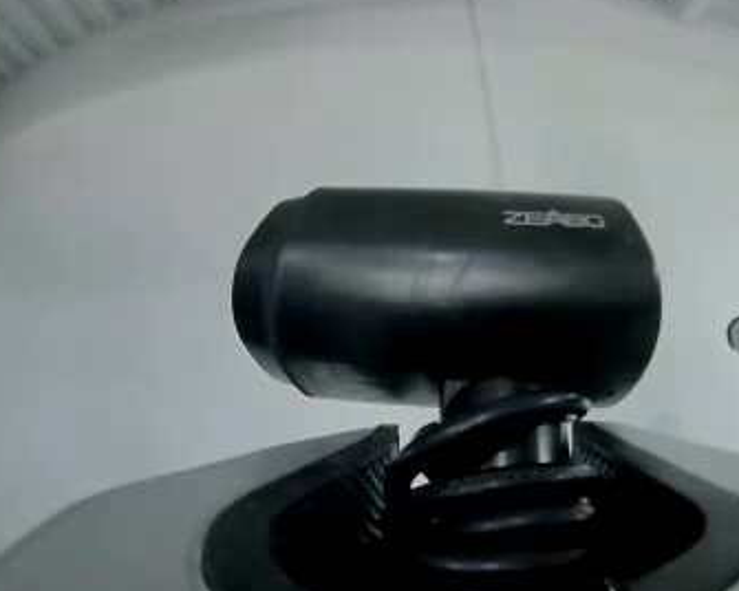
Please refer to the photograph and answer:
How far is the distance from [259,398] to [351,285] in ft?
2.550

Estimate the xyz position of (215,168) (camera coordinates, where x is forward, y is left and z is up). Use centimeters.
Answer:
(97.7, 46.9, 35.4)

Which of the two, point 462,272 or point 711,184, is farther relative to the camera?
point 711,184

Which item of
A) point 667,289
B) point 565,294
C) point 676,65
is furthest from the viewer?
point 676,65

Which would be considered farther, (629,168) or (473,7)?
(473,7)

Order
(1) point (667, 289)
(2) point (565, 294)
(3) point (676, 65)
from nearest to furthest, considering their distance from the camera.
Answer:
1. (2) point (565, 294)
2. (1) point (667, 289)
3. (3) point (676, 65)

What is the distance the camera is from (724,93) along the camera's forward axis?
68.4 centimetres

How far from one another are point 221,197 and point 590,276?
1.025 meters

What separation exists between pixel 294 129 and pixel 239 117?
0.212m

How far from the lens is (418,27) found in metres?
0.979

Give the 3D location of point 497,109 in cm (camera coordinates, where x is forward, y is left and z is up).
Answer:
(84.4, -34.4, 55.7)

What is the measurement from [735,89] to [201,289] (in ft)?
6.964

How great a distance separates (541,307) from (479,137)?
90.5cm

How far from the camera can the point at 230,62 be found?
1097 millimetres

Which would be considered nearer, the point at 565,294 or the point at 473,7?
the point at 565,294

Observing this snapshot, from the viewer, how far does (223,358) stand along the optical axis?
83.8 centimetres

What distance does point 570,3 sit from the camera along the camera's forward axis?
90.5 centimetres

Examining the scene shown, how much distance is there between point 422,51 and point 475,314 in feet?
3.872

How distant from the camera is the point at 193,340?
86.6 cm

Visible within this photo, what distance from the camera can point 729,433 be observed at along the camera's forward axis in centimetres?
51.1

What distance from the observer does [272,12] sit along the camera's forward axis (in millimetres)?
1141

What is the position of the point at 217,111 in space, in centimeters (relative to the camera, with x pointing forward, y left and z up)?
(103.9, 53.1, 57.1)

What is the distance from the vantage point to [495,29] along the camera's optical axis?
920mm
